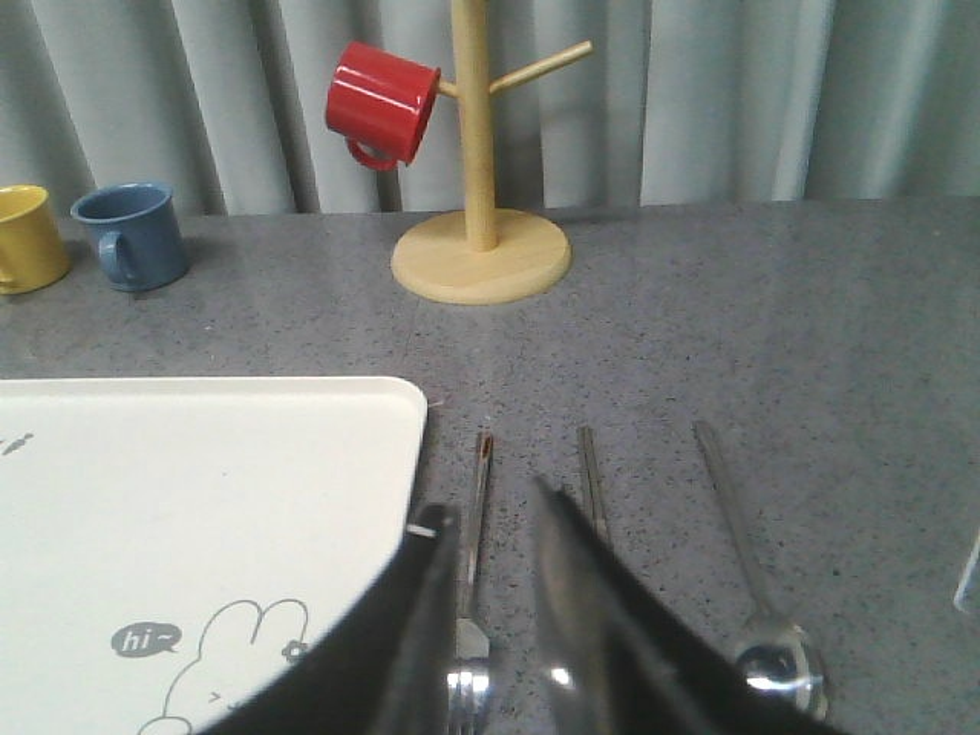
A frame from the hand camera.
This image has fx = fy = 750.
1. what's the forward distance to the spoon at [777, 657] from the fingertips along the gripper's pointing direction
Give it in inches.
About 6.4 in.
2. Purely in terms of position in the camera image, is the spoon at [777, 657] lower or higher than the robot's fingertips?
Lower.
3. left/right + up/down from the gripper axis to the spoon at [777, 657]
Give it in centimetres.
12.1 cm right and 16.7 cm down.
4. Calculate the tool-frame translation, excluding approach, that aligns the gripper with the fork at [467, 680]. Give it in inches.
0.5 in left and 6.8 in down.
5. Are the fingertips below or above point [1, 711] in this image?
Above.
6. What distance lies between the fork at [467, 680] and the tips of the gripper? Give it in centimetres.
About 23.2 cm.
